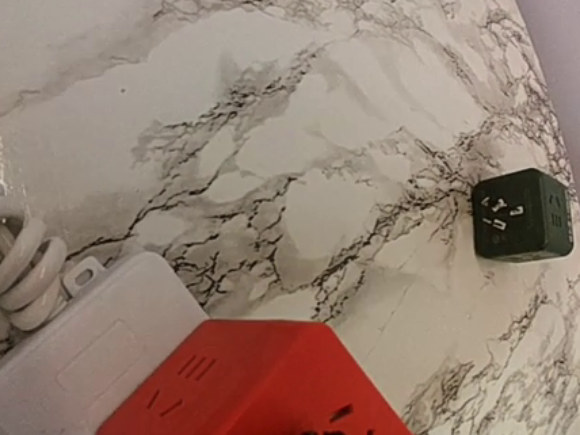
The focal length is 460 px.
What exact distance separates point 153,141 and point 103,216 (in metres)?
0.038

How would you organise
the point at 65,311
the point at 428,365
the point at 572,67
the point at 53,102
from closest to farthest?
the point at 65,311, the point at 53,102, the point at 428,365, the point at 572,67

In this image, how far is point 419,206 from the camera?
275 millimetres

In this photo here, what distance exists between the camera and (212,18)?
20.9 cm

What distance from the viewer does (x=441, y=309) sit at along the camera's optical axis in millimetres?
272

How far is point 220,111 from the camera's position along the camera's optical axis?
0.203 meters

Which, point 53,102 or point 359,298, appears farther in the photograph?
point 359,298

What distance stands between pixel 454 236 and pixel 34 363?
258 millimetres

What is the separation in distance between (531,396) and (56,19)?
1.369ft

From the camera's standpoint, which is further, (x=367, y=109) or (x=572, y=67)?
(x=572, y=67)

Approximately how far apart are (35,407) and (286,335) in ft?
0.261

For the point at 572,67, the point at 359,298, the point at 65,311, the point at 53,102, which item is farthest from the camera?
the point at 572,67

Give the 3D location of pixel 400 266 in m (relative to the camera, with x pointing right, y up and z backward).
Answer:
(0.063, -0.028, -0.256)

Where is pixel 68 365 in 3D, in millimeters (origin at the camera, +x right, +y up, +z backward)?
(-67, -44, -121)

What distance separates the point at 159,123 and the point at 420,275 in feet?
0.565

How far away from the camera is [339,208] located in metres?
0.236

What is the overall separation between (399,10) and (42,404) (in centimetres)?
31.9

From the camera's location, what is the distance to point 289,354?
0.100m

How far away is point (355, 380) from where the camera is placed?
0.108 metres

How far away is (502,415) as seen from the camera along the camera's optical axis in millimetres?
299

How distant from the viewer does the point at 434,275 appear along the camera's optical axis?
27.2 centimetres

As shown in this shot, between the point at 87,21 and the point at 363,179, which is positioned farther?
the point at 363,179

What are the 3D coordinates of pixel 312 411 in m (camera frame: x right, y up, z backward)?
(0.005, -0.044, -0.099)
